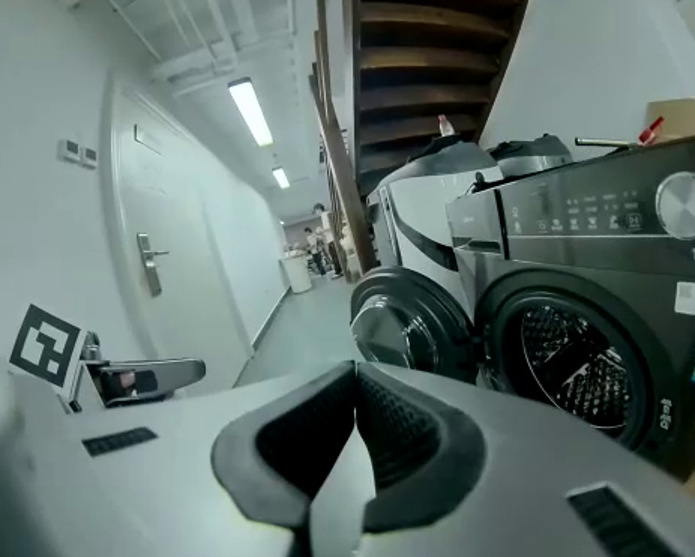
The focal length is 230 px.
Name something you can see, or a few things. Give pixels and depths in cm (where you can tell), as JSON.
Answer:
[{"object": "open drum", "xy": [577, 371]}, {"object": "door", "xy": [410, 320], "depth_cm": 62.6}]

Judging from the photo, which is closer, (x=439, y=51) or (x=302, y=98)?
(x=439, y=51)

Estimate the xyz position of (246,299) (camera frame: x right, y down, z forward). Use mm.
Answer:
(-1136, 253, 2463)

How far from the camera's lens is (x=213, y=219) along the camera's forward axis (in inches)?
80.48

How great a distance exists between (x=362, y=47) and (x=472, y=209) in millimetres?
1404

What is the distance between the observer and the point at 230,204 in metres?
2.606

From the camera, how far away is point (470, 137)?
1758 millimetres

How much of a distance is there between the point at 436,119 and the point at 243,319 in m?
2.642

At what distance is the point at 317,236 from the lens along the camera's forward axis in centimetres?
404.2

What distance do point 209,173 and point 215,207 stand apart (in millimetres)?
405

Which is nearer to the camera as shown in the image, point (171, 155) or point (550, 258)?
point (550, 258)

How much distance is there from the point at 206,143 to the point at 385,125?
2018 mm

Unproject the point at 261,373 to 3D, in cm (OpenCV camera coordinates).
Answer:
(-73.5, 82.7, 185.6)

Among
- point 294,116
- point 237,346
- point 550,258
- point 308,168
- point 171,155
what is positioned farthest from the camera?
point 308,168

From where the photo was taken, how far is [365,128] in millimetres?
1510

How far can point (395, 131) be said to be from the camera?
155.4cm

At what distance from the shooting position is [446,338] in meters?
0.577

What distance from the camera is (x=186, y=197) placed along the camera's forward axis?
1.584m
